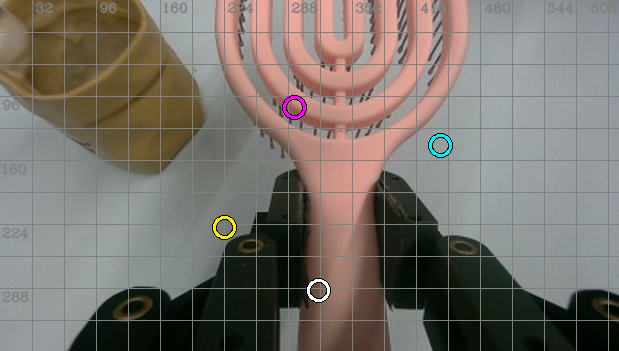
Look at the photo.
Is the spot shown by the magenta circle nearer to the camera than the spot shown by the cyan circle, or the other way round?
the spot shown by the magenta circle
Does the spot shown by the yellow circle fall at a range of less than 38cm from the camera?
yes
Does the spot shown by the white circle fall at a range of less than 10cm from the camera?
yes
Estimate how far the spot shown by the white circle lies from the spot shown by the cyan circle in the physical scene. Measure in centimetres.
15cm
